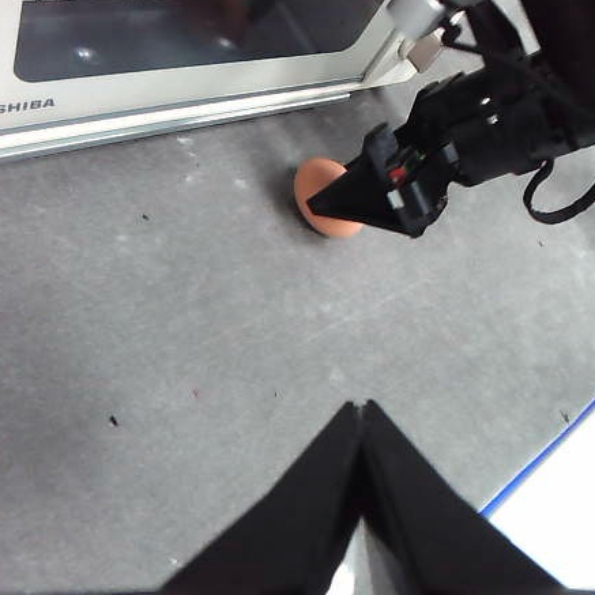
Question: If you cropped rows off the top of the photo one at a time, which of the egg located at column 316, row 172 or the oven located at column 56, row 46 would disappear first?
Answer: the oven

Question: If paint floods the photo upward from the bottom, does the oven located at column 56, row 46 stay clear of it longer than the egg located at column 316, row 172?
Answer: yes

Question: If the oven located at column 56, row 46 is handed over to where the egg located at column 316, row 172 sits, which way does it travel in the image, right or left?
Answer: right

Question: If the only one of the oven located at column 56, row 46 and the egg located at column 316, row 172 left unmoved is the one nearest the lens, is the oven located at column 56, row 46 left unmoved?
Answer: yes

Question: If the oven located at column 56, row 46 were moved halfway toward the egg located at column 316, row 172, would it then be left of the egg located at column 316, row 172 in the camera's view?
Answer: yes

